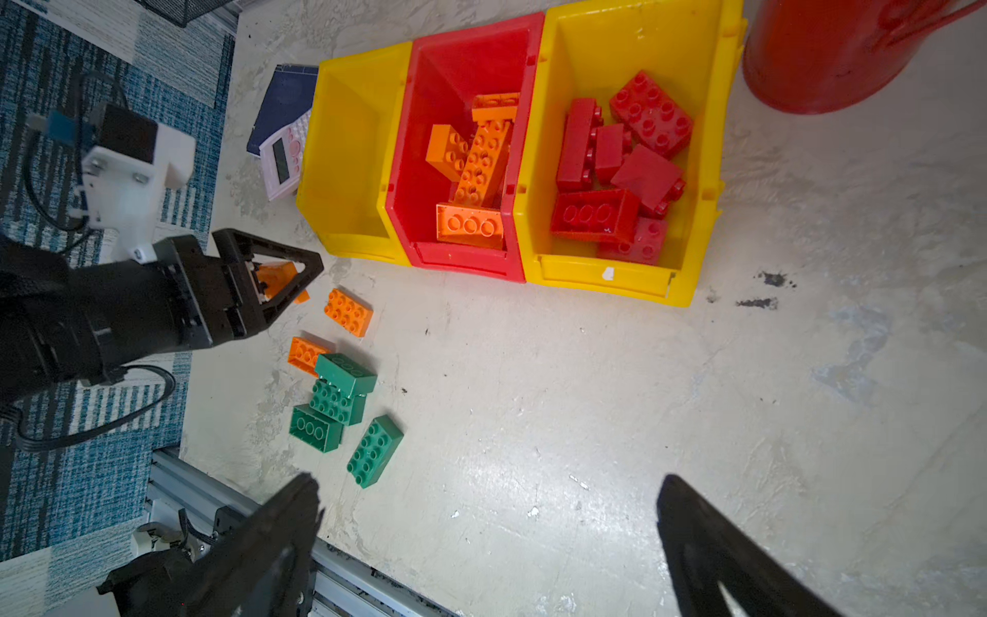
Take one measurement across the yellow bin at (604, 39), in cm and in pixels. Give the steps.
Actual size: about 12.0 cm
Opposite edges: (529, 126), (721, 154)
Size in pixels = sqrt((721 - 529)^2 + (154 - 126)^2) = 194 px
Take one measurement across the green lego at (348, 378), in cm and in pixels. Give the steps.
Actual size: about 7.0 cm
Opposite edges: (317, 359), (370, 392)
Size in pixels = sqrt((370 - 317)^2 + (392 - 359)^2) = 62 px
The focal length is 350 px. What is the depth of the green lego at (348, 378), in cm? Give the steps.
Distance = focal length * actual size / size in pixels = 350 * 7.0 / 62 = 39.5 cm
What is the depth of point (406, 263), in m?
0.346
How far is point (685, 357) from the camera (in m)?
0.261
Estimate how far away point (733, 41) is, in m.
0.196
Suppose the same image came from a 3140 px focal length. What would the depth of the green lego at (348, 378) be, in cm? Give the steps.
Distance = focal length * actual size / size in pixels = 3140 * 7.0 / 62 = 354.5 cm
